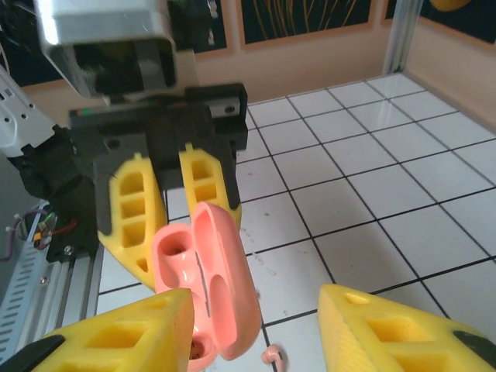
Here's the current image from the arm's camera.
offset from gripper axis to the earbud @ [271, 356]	0.022 m right, 0.226 m down
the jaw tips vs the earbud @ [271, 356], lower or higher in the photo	higher
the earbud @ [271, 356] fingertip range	0.266 m
